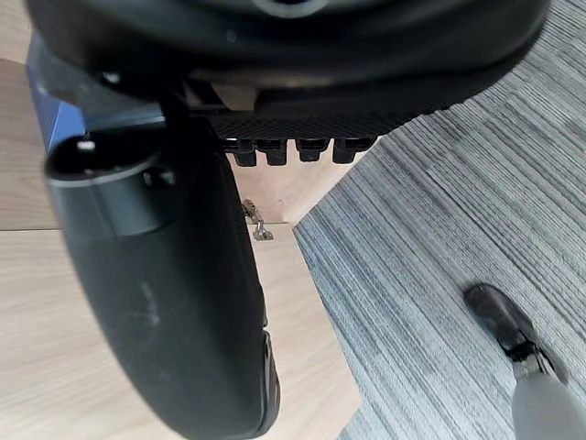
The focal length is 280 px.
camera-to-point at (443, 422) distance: 539 mm
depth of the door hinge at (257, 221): 598 mm
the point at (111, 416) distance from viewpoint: 277 mm
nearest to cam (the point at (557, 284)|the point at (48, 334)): The point at (48, 334)
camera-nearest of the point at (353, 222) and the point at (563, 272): The point at (563, 272)
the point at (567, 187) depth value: 443 mm
